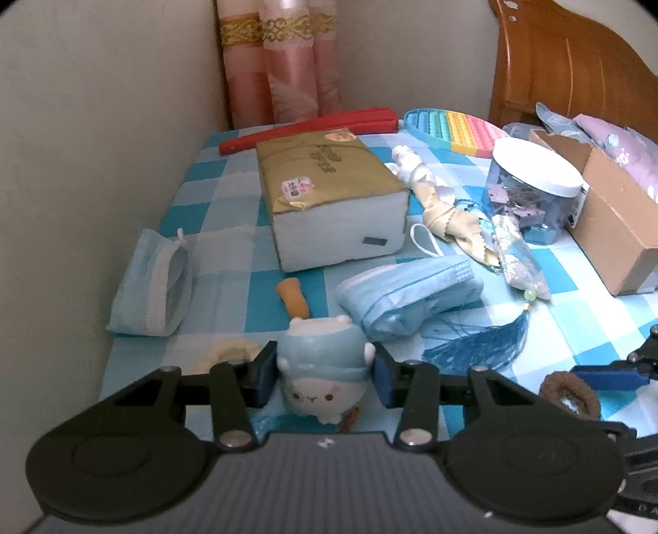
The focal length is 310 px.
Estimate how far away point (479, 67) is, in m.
0.895
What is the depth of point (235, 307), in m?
0.201
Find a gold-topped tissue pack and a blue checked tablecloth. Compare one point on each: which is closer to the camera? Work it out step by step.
Gold-topped tissue pack: pixel (329, 197), depth ≈ 18.6 cm
Blue checked tablecloth: pixel (230, 263), depth ≈ 23.3 cm
Depths: 18.6 < 23.3
Answer: gold-topped tissue pack
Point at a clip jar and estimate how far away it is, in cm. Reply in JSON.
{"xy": [534, 185], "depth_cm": 20.6}
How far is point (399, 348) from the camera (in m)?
0.176
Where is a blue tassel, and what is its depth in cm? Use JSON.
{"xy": [488, 346], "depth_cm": 17.0}
